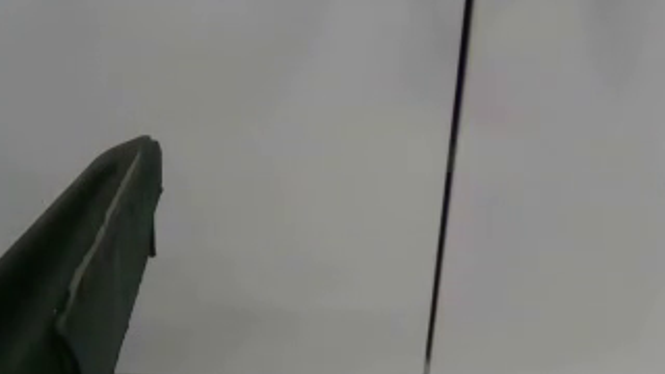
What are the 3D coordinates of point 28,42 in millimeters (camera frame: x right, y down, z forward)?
(-150, -72, 343)

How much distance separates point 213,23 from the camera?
1.038 ft

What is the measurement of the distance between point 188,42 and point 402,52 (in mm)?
102

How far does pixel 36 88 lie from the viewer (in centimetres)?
36.6

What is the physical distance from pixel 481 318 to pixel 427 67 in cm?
22.9

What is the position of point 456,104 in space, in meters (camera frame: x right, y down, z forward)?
(0.061, -0.041, 0.332)

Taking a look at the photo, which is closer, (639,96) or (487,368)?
(639,96)

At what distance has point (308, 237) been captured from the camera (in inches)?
16.75

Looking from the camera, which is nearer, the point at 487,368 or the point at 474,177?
the point at 474,177

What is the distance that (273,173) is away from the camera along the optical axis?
1.263 feet

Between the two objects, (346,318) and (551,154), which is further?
(346,318)

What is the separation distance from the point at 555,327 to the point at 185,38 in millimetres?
324

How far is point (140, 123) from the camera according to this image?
37.3 cm

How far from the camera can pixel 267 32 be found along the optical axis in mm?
314

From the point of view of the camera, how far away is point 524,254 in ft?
1.361

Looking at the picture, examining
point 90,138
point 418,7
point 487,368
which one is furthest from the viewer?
point 487,368

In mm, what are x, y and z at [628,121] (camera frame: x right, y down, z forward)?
(146, -32, 327)

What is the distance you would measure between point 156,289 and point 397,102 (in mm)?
252

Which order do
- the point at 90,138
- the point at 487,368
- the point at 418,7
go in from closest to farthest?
the point at 418,7 < the point at 90,138 < the point at 487,368

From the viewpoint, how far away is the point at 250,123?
360 millimetres

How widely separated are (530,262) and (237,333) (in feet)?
0.767

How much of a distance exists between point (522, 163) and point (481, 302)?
14.0cm

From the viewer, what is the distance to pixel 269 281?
1.534 feet
